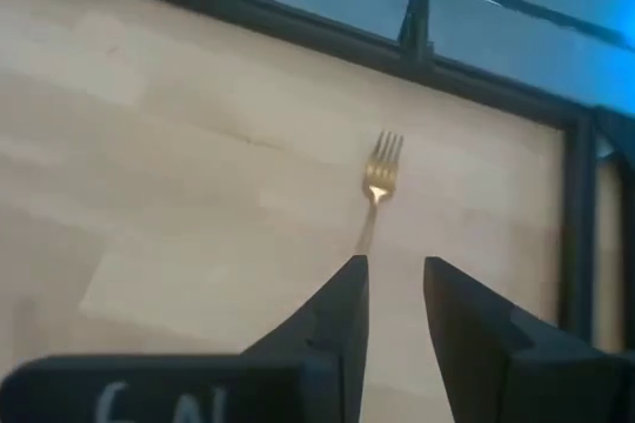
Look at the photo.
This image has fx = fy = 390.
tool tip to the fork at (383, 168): 7.6 inches
